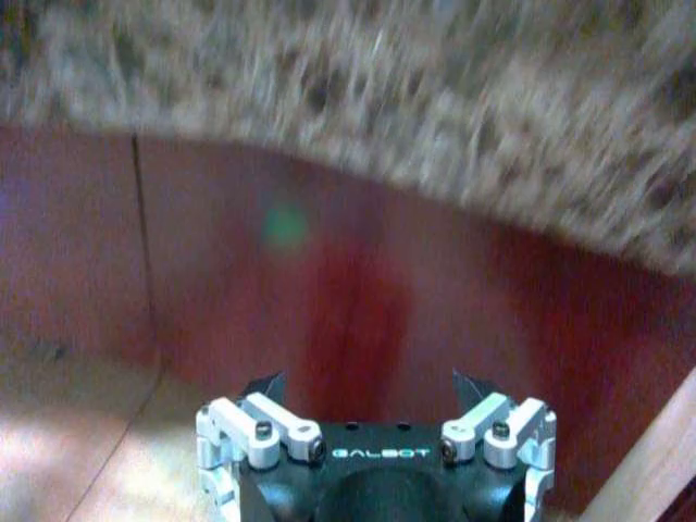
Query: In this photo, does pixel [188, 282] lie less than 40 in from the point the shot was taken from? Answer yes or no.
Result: yes
